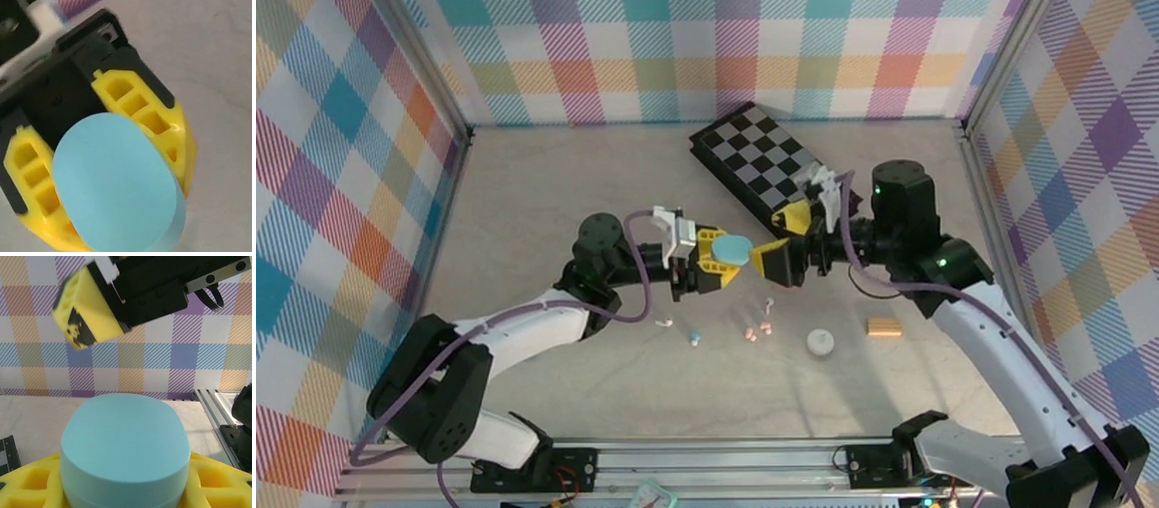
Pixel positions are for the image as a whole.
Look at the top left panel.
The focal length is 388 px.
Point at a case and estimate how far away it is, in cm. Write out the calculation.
Position in the image: (115, 181)
Endpoints: (71, 220), (165, 161)
Size in pixels = √((165 - 71)² + (220 - 161)²) = 111 px
Actual size ≈ 4.0 cm
Depth = focal length · actual size / size in pixels = 388 · 4.0 / 111 = 14.0 cm
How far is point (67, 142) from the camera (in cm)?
15.5
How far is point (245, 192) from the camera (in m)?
0.407
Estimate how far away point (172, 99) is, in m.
0.166
